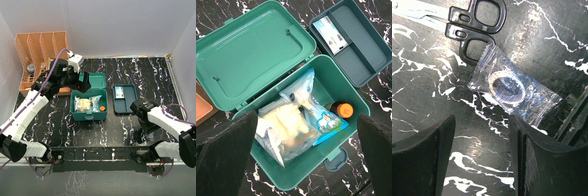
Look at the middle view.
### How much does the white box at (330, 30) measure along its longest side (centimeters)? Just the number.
9.8

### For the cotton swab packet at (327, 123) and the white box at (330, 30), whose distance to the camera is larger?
white box

